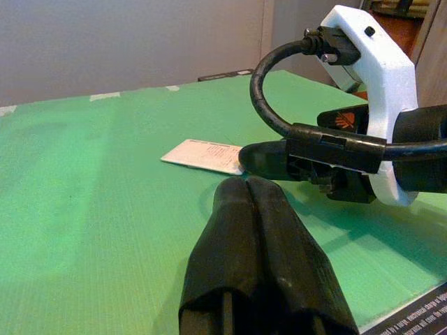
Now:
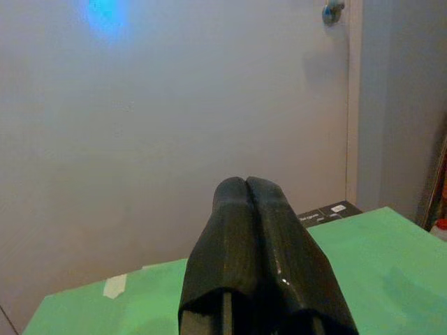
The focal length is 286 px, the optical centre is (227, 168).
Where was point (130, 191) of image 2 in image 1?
[18, 36]
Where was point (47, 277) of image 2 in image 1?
out of view
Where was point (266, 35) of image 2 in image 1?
out of view
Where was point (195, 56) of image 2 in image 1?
out of view
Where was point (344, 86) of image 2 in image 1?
out of view
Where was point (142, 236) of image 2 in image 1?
[36, 97]
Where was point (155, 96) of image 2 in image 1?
out of view
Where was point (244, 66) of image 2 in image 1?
out of view
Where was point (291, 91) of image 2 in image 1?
out of view
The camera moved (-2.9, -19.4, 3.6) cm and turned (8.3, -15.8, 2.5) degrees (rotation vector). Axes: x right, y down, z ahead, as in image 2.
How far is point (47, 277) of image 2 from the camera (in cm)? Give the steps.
Match in image 1: out of view, so can't triangulate
Estimated depth: about 58.9 cm
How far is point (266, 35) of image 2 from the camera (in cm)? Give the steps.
Match in image 1: out of view, so can't triangulate
Estimated depth: about 58.1 cm
